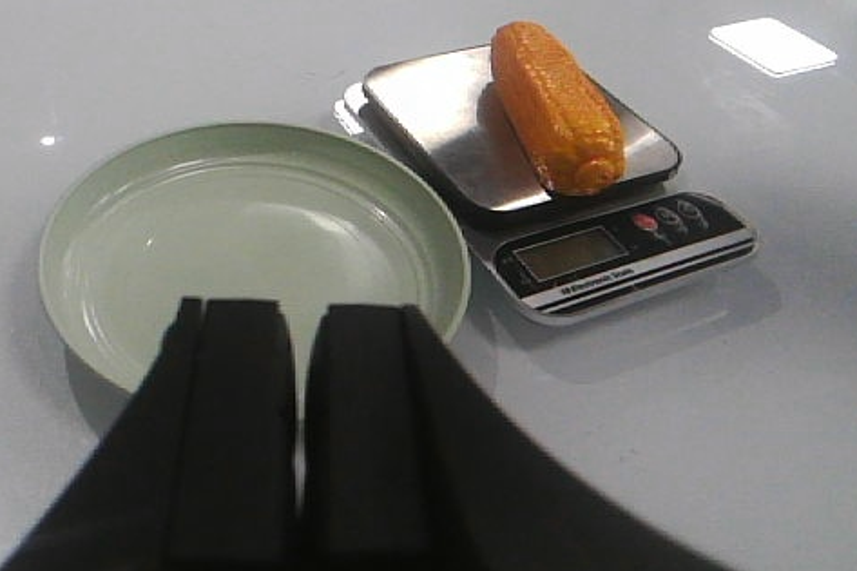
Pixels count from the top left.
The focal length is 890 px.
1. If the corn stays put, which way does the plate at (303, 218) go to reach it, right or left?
right
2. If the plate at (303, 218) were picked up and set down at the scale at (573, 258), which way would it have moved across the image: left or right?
right
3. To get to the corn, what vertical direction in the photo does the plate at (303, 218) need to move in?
up
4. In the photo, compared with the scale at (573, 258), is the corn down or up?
up
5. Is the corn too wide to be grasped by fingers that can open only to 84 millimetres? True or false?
false
